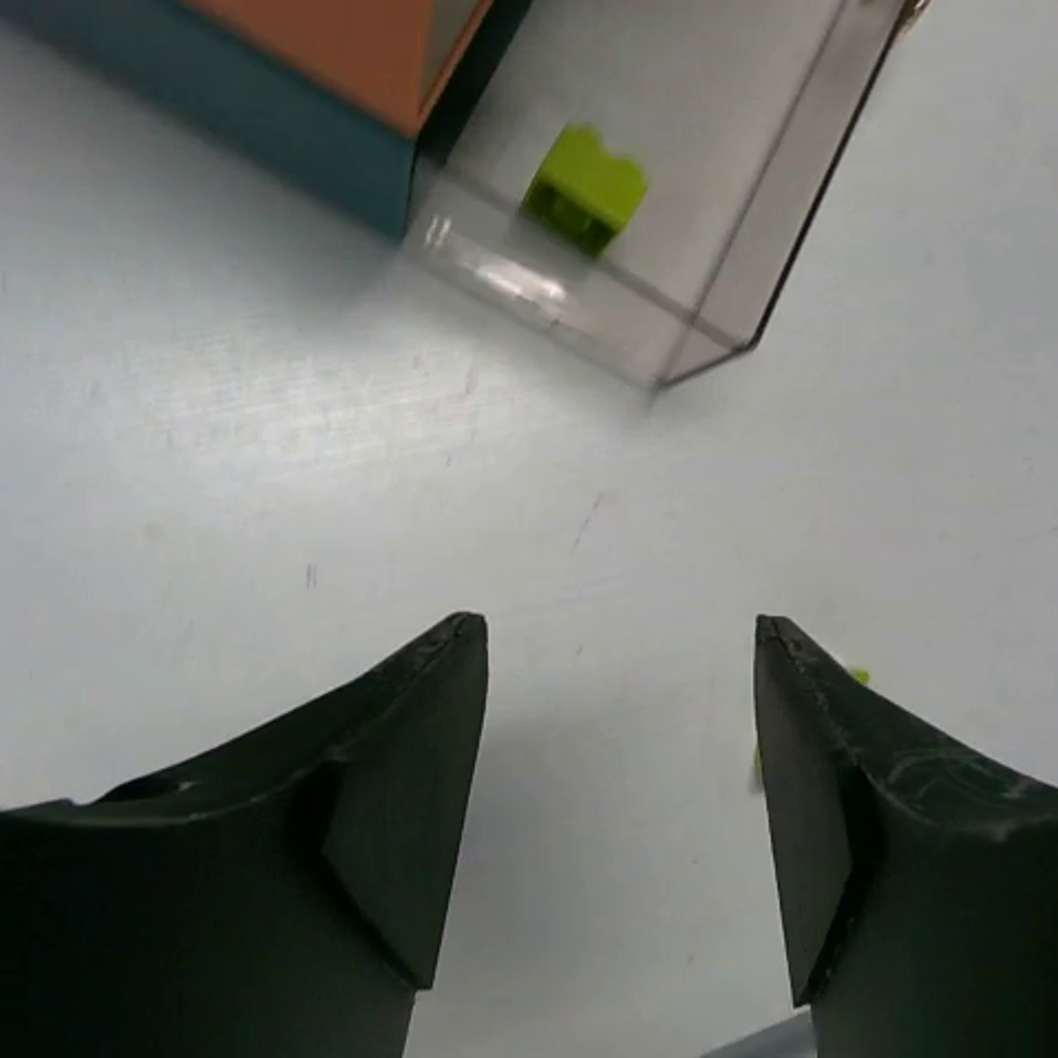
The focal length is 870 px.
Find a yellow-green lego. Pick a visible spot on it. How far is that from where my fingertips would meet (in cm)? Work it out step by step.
Where the fingertips would meet: pixel (617, 634), depth ≈ 14.9 cm
Yellow-green lego: pixel (588, 191), depth ≈ 26.8 cm
Forward = object depth - fingertip depth = 26.8 - 14.9 = 11.9 cm
Right of the fingertips ≈ -1.3 cm
Down from the fingertips ≈ -12.4 cm
Distance = √(forward² + right² + down²) = √(11.9² + (-1.3)² + (-12.4)²) = 17.2 cm
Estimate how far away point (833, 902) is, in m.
0.082
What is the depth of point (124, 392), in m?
0.263
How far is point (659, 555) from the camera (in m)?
0.315
